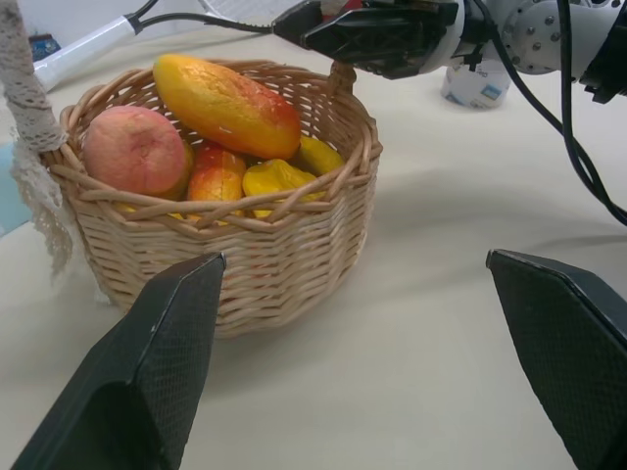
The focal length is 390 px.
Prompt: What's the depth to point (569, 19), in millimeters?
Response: The depth is 237 mm.

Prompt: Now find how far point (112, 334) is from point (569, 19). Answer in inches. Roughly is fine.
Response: Around 12 in, point to point.

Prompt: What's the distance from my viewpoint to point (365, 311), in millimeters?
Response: Roughly 245 mm from the viewpoint.

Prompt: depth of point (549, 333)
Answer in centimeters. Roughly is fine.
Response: It's roughly 8 cm from the lens.

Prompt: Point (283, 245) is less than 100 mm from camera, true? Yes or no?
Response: No.

